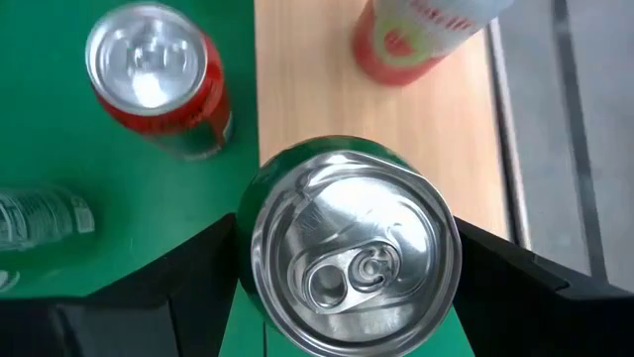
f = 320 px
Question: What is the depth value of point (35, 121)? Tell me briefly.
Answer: The distance between the lens and point (35, 121) is 24.9cm.

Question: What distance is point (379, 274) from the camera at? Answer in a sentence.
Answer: Seen from the camera, point (379, 274) lies at a depth of 7.9cm.

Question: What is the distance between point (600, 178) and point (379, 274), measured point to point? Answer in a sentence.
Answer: In the real scene, point (600, 178) and point (379, 274) are separated by 169.6cm, point to point.

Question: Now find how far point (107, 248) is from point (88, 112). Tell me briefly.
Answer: Straight-line distance, point (88, 112) to point (107, 248): 10.9cm.

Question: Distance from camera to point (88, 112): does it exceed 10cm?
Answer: yep

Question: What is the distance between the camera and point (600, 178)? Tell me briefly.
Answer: The estimated depth of point (600, 178) from the camera is 131.5cm.

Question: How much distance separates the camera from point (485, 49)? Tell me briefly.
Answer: The picture puts point (485, 49) at a depth of 27.1cm.

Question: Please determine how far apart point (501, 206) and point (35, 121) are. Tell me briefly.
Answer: As the crow flies, point (501, 206) to point (35, 121) is 37.5cm.

